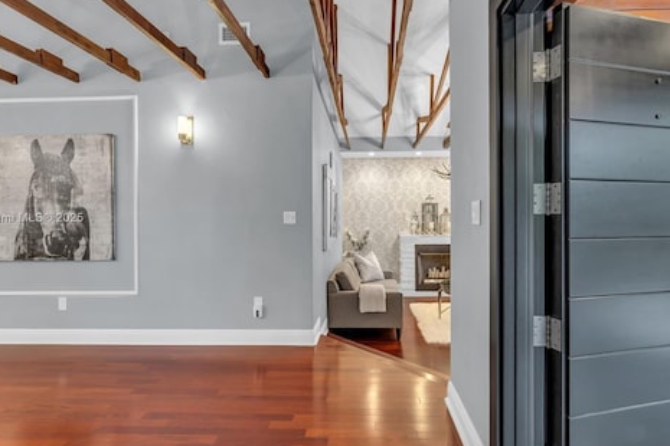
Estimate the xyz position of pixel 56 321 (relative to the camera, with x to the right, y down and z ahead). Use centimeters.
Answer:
(-276, 98, 443)

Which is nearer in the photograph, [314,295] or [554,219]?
[554,219]

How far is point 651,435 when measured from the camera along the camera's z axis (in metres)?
1.72

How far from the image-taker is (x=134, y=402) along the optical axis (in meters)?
3.02

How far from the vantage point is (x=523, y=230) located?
5.37ft

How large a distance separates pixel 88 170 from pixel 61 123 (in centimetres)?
56

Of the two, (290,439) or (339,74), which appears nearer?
(290,439)

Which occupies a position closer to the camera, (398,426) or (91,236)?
(398,426)

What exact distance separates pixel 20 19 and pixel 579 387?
5598mm

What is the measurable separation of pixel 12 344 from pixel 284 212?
9.87 ft

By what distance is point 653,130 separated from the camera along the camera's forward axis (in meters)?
1.69

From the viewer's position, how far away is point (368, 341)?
16.4 ft

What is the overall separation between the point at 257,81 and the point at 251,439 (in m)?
3.17

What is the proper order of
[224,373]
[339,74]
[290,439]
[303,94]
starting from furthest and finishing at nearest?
[339,74] → [303,94] → [224,373] → [290,439]

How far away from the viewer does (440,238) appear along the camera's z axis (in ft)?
26.2

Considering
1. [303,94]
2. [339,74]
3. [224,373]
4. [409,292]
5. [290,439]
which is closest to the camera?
[290,439]

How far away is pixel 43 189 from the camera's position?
4.36 metres

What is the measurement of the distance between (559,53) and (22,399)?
3893 millimetres

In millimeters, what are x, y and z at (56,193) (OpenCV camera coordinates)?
(-2712, -291, 4347)

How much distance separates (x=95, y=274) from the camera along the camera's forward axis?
14.4ft

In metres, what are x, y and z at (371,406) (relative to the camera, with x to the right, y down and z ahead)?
(0.24, 1.21, 2.82)

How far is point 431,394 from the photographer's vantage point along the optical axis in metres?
2.94

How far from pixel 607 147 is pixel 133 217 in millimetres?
4108
